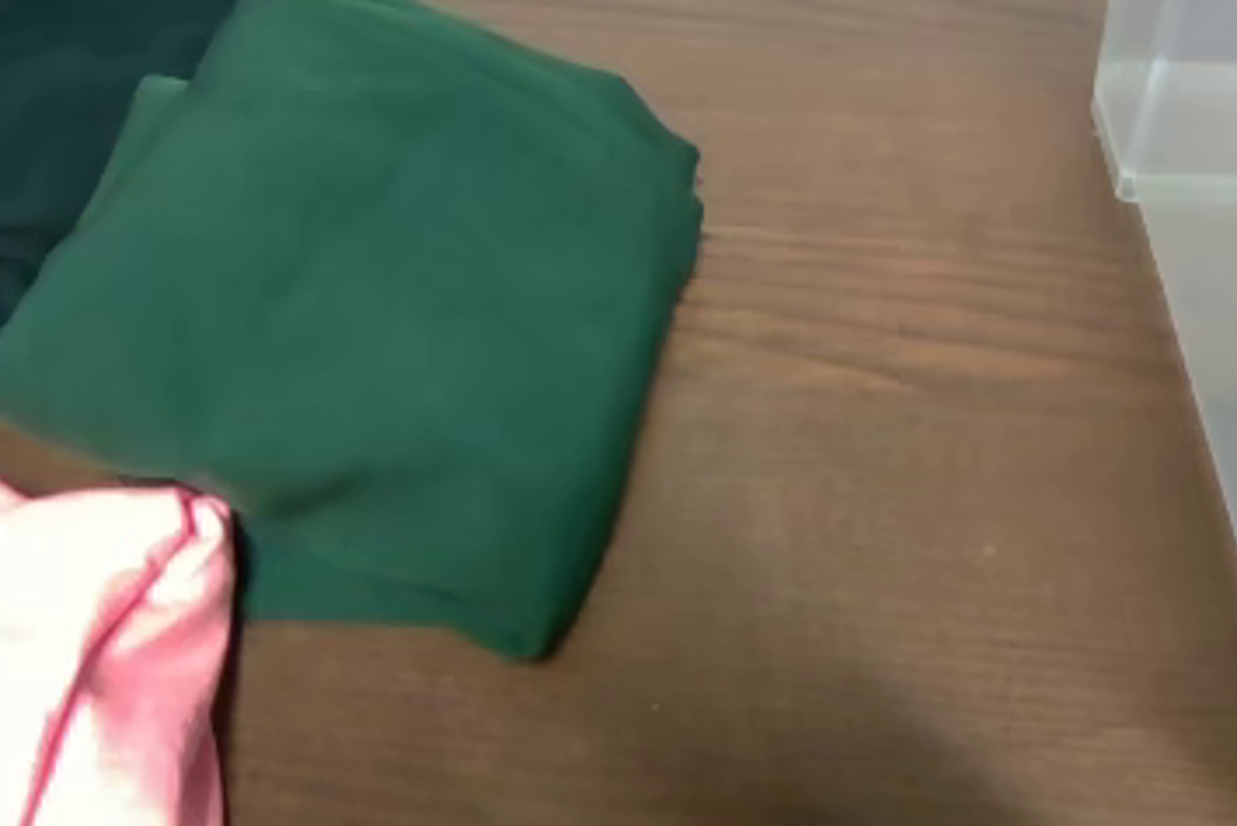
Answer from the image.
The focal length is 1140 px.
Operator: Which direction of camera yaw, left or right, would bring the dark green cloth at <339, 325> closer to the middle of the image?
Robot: left
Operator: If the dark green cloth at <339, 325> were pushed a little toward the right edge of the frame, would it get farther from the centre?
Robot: no
